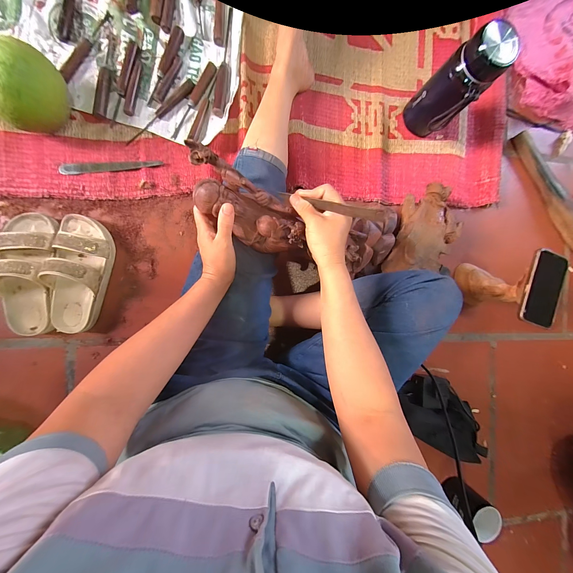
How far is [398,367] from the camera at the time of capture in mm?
408

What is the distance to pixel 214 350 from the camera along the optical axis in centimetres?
38.6

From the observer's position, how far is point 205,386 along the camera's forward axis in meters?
0.345

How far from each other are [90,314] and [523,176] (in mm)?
1120

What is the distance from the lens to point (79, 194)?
1.673 ft

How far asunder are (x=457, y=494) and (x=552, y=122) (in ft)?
3.370

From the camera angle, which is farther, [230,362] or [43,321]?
[43,321]

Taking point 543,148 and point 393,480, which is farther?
point 543,148

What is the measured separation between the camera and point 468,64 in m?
0.468

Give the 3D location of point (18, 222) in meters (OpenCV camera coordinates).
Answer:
(-0.510, -0.121, 0.475)

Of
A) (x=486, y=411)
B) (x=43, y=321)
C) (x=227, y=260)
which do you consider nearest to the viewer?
(x=227, y=260)

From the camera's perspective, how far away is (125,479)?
0.184m

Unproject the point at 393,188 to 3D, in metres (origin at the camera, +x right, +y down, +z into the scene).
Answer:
(0.270, -0.247, 0.632)

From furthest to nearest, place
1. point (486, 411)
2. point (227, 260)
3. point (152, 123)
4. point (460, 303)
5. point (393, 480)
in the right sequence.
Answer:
point (486, 411), point (152, 123), point (460, 303), point (227, 260), point (393, 480)

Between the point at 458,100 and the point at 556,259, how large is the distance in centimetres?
38.0

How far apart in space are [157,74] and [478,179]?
809mm

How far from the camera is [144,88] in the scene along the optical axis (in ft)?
1.734

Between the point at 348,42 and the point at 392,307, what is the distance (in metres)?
0.657

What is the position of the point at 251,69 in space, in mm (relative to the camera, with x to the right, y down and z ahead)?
(-78, -489, 564)

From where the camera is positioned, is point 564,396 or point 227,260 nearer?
point 227,260

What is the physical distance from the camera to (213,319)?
39.1cm

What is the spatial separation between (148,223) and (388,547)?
0.610 meters

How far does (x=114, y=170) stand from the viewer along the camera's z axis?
520mm
